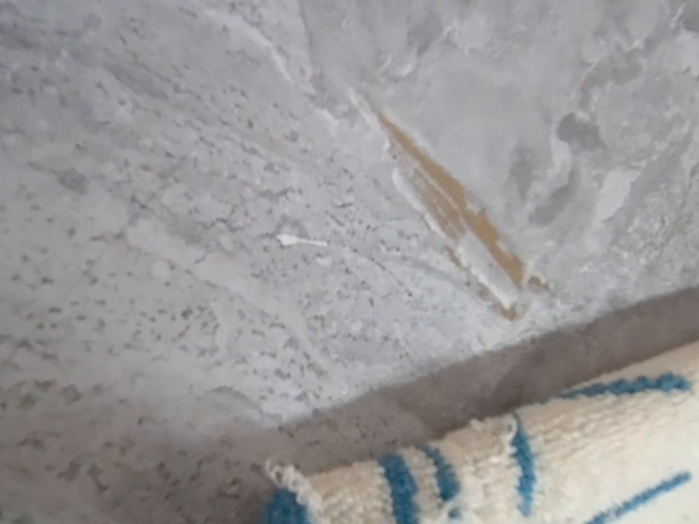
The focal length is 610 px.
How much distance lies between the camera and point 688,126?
0.171 m

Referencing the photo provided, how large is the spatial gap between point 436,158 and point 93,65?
68 millimetres

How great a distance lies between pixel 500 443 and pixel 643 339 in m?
0.063

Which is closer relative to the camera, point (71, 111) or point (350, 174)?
point (71, 111)

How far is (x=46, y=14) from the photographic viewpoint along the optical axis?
0.318ft

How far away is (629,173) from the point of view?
159mm

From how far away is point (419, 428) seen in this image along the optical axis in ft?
0.408

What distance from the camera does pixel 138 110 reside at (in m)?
0.102

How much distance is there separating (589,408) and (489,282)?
0.033 meters

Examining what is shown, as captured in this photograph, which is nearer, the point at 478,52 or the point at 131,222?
the point at 131,222

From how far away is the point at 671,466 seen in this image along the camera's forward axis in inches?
5.42

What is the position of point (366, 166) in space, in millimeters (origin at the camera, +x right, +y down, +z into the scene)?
(3, -17, 122)

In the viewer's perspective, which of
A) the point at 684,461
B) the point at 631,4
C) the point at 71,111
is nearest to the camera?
the point at 71,111

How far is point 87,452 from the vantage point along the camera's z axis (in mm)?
94

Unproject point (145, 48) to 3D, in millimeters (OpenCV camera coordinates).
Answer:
(-34, -33, 104)

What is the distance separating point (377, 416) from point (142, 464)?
4.5cm

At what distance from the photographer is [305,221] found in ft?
0.378

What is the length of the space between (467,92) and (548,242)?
0.038 metres

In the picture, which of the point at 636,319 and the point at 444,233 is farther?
the point at 636,319

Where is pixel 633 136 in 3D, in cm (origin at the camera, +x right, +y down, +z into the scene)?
(7.3, -2.9, 16.0)

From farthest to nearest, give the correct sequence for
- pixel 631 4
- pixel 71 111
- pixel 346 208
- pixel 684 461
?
pixel 631 4
pixel 684 461
pixel 346 208
pixel 71 111

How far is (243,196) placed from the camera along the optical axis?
0.110 m

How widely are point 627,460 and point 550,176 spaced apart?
62mm
